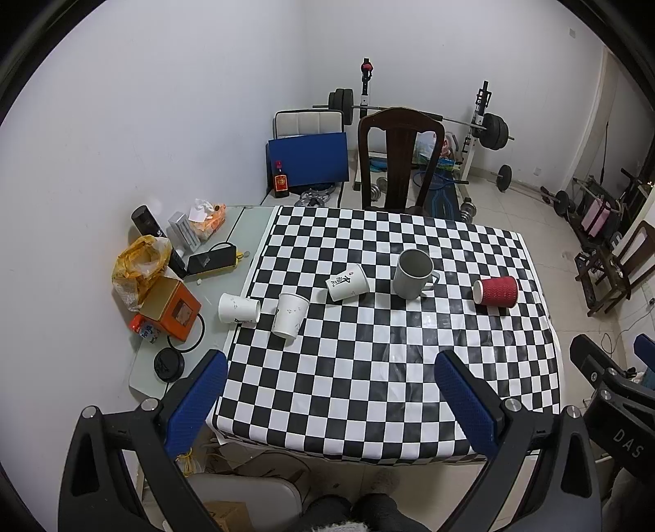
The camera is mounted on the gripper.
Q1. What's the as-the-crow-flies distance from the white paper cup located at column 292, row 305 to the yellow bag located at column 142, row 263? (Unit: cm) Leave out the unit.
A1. 37

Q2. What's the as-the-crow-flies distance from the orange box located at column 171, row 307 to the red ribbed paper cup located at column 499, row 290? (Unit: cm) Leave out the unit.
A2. 77

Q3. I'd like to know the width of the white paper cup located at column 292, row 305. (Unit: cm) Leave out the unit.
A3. 6

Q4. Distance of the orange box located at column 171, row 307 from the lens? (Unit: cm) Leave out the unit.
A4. 49

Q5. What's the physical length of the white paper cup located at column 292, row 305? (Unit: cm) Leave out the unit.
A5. 10

